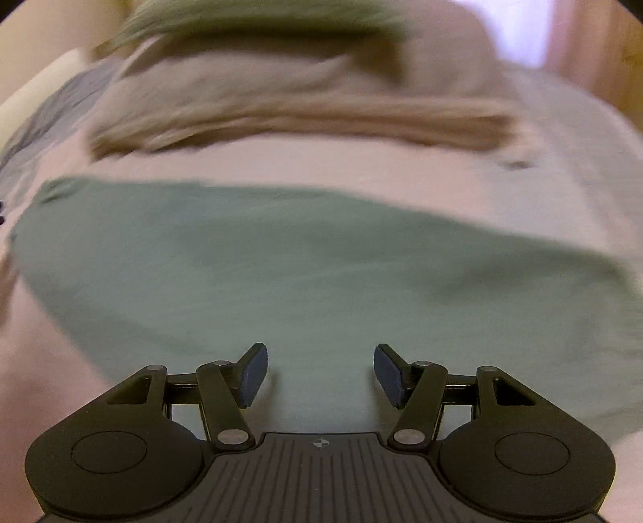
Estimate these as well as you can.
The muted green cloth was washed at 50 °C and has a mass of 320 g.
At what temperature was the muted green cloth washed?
It was washed at 50 °C.
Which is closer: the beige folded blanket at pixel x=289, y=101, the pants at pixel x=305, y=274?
The nearer one is the pants.
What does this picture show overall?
A black two-fingered gripper faces a bed where a muted green cloth is spread out in front of a folded beige fabric.
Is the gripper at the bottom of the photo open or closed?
Open
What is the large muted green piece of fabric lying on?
A pink bed cover
